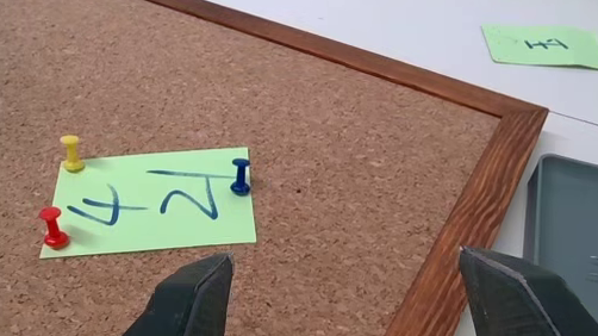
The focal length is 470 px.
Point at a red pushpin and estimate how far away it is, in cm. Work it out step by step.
Position in the image: (57, 240)
Opposite edges: (46, 207), (59, 248)
Size in the image = sqrt((59 - 46)^2 + (248 - 207)^2) = 43 px
True size: about 1.5 cm
Distance from the camera = focal length * true size / size in the image = 470 * 1.5 / 43 = 16.4 cm
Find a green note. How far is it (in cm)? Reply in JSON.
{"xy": [149, 201], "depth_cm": 17.8}
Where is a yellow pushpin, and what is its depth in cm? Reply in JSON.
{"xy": [73, 163], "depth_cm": 18.6}
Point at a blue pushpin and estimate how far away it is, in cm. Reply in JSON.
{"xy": [240, 187], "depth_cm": 18.1}
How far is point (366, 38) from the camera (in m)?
0.29
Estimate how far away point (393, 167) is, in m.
0.20
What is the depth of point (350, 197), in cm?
18.4
